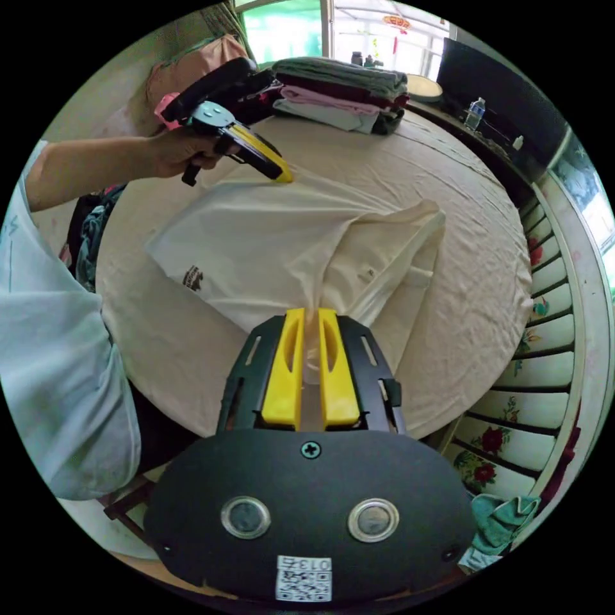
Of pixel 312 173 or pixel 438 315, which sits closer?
pixel 438 315

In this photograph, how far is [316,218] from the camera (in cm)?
27.2

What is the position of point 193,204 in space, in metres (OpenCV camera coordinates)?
(-0.256, -0.243, 0.306)

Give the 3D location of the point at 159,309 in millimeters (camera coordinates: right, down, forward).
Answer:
(-274, -8, 262)

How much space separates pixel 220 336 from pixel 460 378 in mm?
389

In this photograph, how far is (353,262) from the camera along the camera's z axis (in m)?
0.259

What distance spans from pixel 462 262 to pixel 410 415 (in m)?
0.297

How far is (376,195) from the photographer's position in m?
0.302

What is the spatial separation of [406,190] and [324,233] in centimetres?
24.5

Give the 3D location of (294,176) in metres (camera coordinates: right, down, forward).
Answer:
(-0.031, -0.292, 0.318)

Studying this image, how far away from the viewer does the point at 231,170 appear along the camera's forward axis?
33.6 centimetres

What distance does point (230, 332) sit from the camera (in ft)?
0.818

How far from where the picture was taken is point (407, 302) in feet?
0.808

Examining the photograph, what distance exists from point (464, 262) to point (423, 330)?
0.186 meters

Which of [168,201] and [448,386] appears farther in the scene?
[168,201]

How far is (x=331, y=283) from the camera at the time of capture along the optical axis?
0.249 metres

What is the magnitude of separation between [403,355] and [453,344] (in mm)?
100

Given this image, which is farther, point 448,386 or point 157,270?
point 157,270

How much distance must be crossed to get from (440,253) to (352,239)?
0.576 ft

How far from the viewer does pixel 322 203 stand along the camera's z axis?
0.285m

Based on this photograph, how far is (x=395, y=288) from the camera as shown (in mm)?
245
